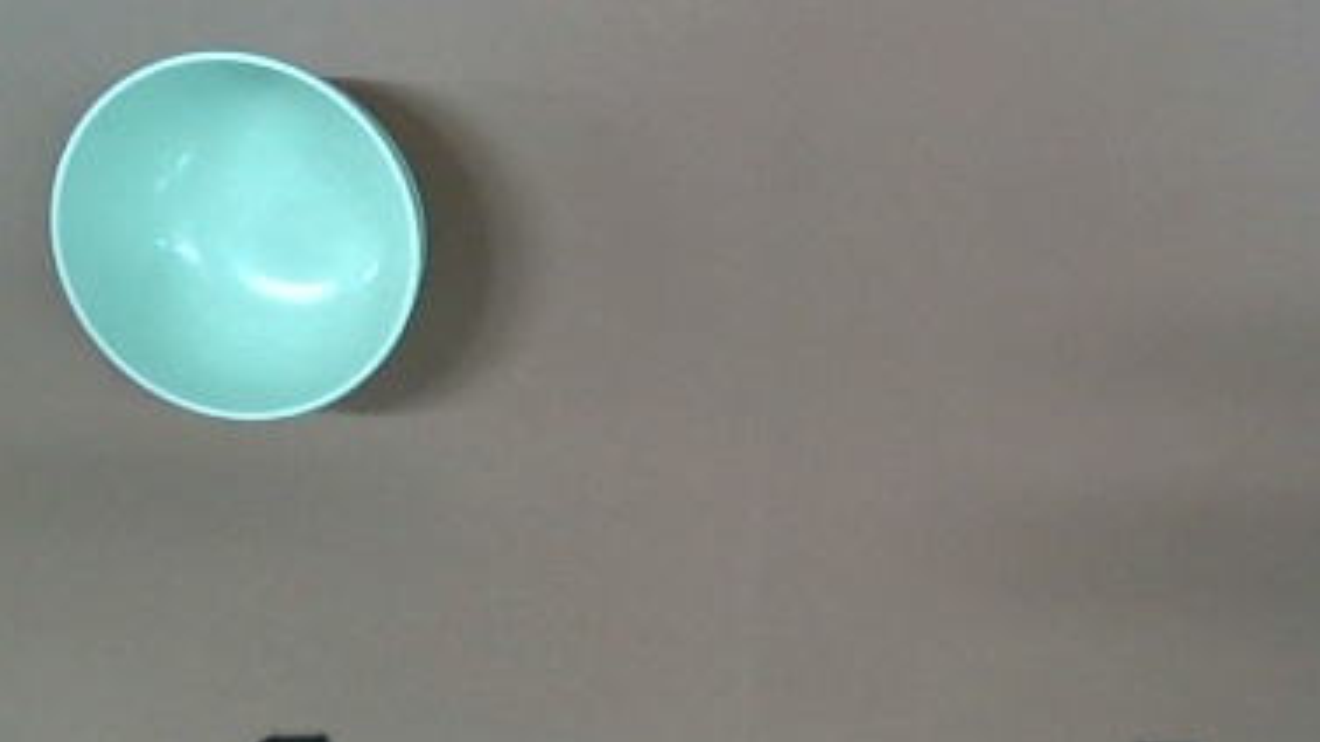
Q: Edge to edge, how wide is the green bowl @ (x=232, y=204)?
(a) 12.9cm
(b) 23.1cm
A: a
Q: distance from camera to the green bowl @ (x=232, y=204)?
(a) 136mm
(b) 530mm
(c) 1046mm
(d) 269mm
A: b
